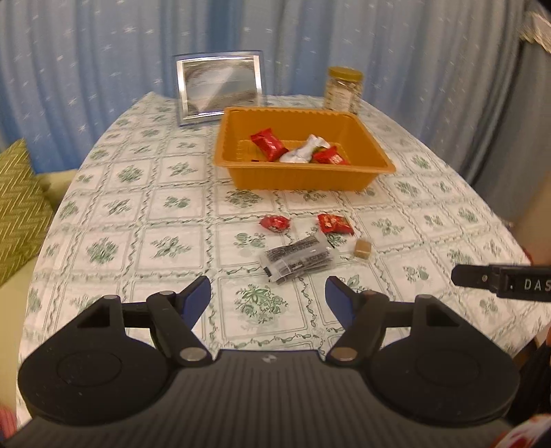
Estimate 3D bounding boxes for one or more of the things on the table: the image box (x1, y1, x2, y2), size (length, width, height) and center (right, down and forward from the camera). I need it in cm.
1. clear plastic packet: [260, 231, 334, 284], [8.0, 3.9, 2.1], [2.6, 4.2, 28.6] cm

